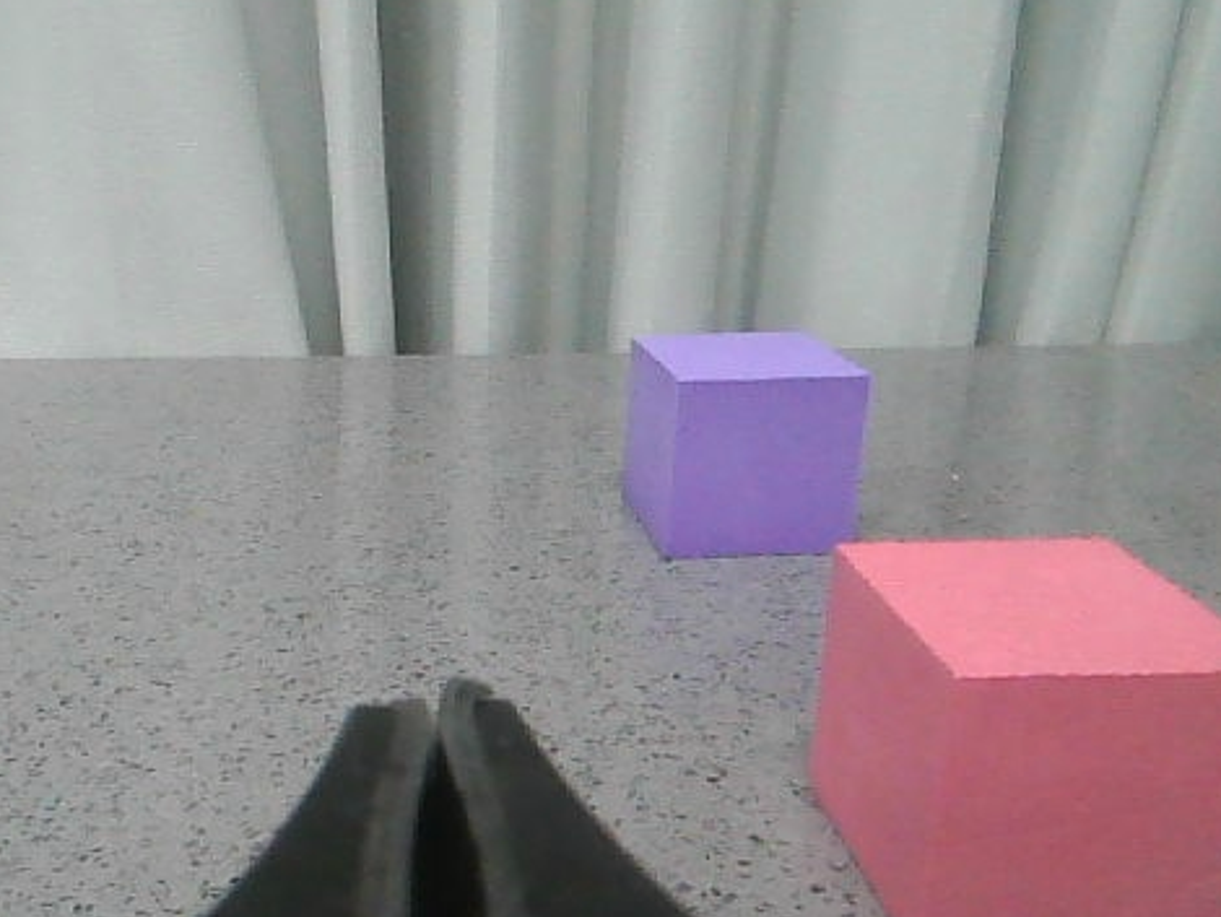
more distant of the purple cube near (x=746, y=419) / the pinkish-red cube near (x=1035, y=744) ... the purple cube
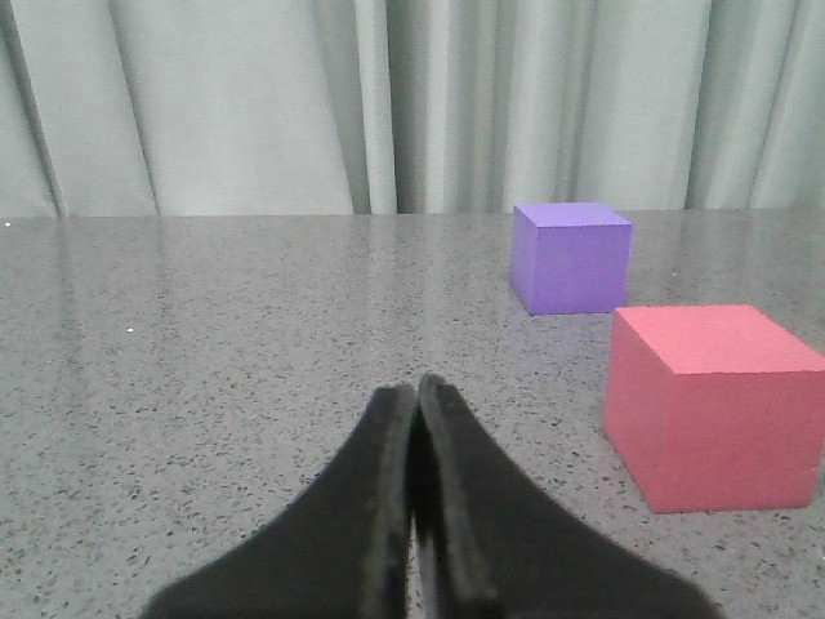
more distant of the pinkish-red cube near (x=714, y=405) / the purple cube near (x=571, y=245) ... the purple cube
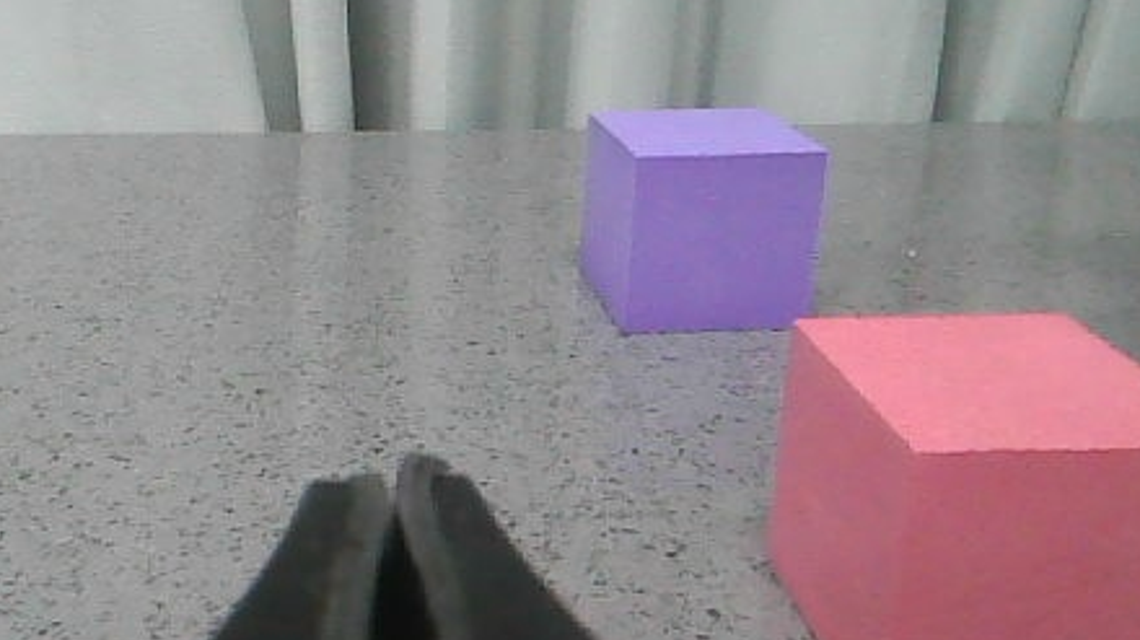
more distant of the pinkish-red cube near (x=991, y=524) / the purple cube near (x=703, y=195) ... the purple cube
